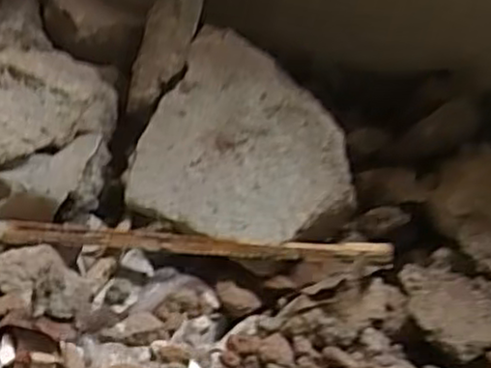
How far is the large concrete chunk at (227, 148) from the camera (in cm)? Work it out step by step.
Edges: (125, 191), (355, 191)
Actual size ≈ 17.2 cm
Apparent size = 355 - 125 = 230 px
Focal length ≈ 720 px
Distance = focal length × actual size / apparent size = 720 × 17.2 / 230 = 53.8 cm
